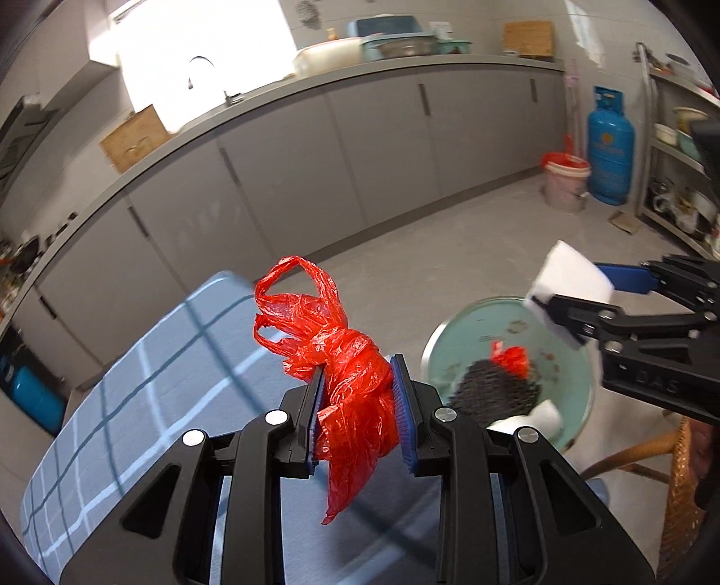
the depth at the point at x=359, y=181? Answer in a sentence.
Relative to the camera, the point at x=359, y=181 sits at a depth of 1.078 meters.
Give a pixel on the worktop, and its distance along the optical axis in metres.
x=149, y=360, 0.302 meters
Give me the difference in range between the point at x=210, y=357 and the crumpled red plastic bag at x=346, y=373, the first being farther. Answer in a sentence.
The offset in depth of the point at x=210, y=357 relative to the crumpled red plastic bag at x=346, y=373 is 0.165 meters.
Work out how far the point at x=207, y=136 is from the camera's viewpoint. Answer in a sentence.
The point at x=207, y=136 is at a depth of 0.761 meters.
